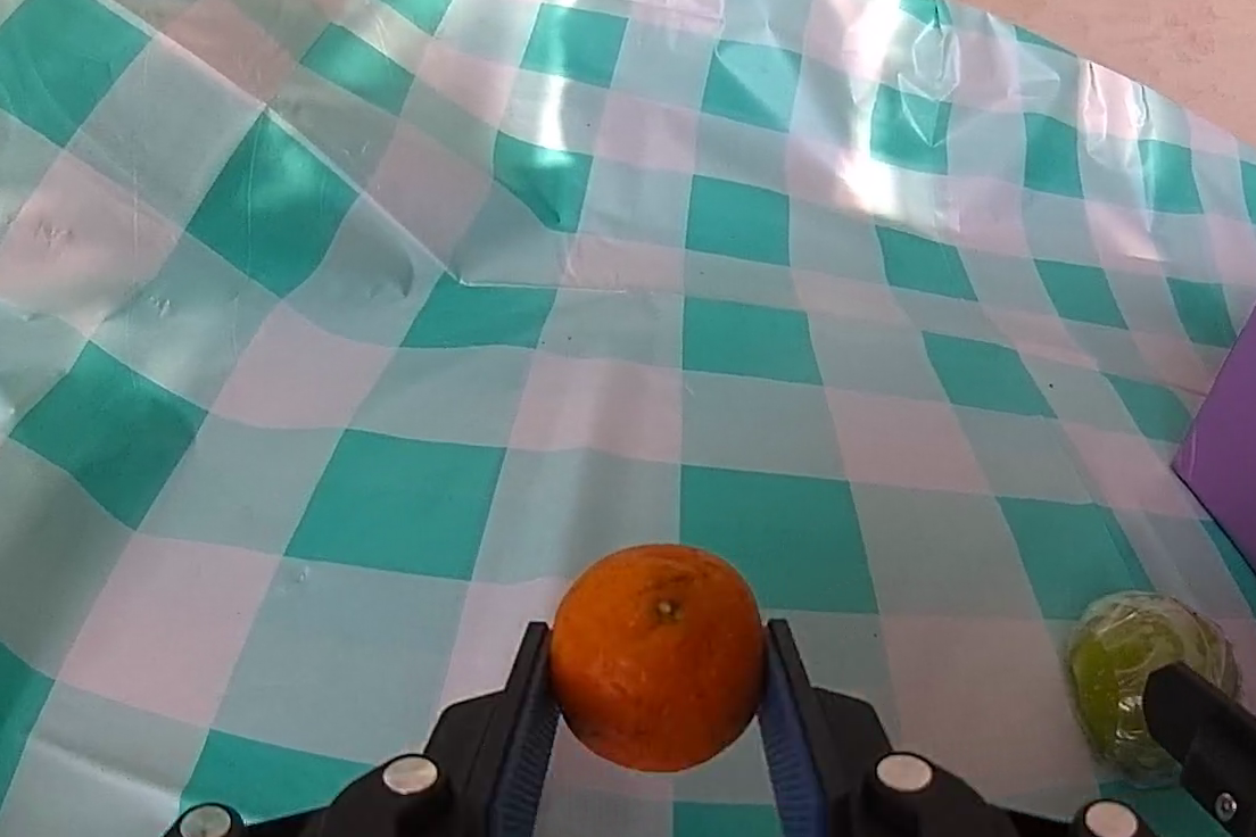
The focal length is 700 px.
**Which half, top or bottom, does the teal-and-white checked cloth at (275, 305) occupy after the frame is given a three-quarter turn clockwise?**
bottom

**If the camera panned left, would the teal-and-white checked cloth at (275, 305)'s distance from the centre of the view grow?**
no

